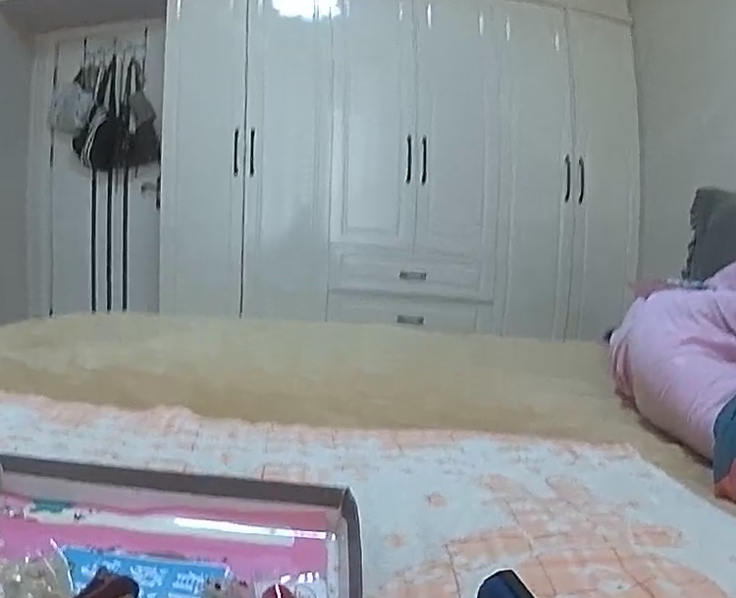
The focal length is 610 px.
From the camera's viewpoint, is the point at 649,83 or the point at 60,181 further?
the point at 60,181

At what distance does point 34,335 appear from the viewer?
1.259m

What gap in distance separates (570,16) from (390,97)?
1.117m

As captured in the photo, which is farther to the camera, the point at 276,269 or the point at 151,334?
the point at 276,269

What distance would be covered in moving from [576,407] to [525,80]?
2.274 metres

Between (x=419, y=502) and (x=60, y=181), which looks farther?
(x=60, y=181)

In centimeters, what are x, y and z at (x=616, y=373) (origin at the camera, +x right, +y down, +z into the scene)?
(50.2, 12.6, 112.9)

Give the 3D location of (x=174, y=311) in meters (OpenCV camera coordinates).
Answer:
(-0.919, 0.050, 2.778)

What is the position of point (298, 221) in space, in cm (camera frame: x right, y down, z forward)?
(-31.2, -36.3, 279.5)

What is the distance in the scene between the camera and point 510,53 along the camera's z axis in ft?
9.175

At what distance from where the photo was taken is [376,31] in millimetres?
2753

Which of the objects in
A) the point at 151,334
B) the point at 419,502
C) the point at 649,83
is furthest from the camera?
the point at 649,83

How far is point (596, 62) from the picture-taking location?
2.822 m

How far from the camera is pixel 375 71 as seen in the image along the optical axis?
276.7 cm

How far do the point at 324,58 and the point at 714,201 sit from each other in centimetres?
182.3

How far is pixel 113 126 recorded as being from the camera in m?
3.150

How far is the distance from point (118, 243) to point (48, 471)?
3083 mm

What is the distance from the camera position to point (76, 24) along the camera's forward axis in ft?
10.097

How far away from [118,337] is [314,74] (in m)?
1.888

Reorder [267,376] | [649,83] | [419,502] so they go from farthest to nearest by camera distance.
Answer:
[649,83], [267,376], [419,502]

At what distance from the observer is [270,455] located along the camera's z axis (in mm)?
584

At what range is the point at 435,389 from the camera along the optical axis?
40.22 inches

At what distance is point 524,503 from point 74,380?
0.685 metres
